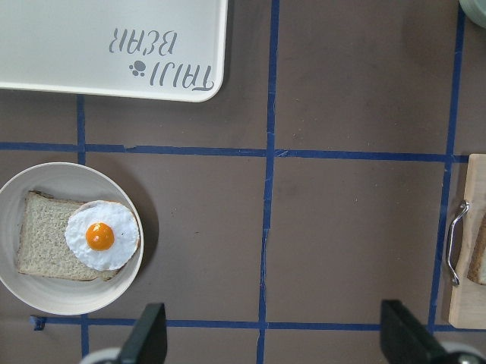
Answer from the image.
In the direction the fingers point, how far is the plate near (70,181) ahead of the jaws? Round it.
30 cm.

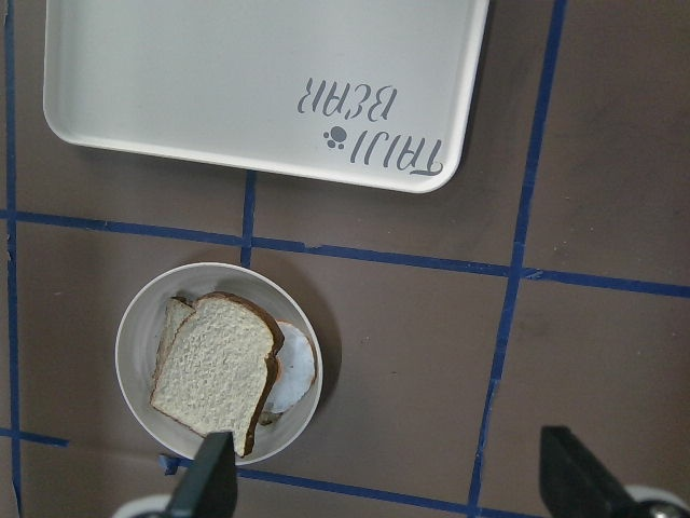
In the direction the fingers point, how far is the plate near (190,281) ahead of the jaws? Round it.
31 cm.

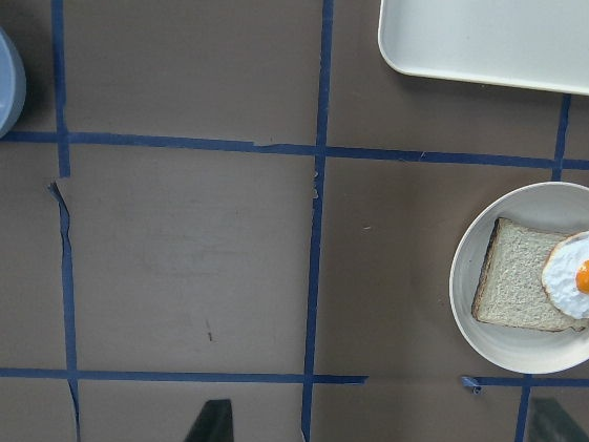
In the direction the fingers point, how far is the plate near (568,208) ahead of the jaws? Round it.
34 cm.

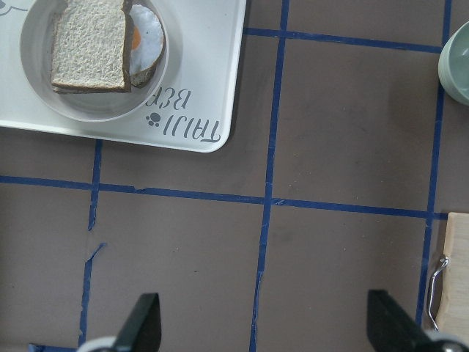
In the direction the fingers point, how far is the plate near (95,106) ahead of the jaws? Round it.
34 cm.

